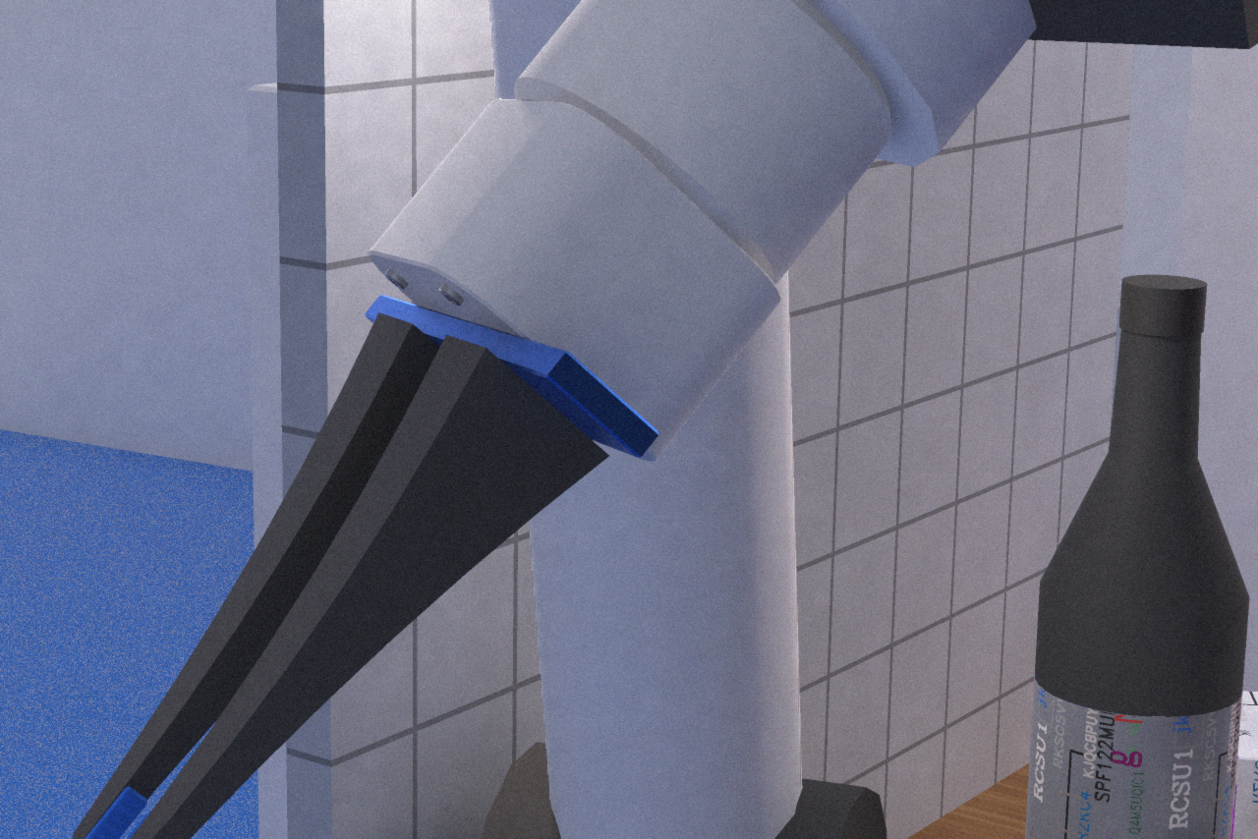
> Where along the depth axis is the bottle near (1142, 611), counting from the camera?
0.896 m
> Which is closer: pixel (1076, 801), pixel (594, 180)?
Pixel (594, 180)
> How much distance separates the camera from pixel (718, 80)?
0.467 m
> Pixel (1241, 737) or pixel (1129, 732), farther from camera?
Pixel (1241, 737)
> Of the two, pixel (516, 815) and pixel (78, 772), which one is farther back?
Pixel (78, 772)
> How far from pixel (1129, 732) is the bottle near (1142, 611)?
0.045 m
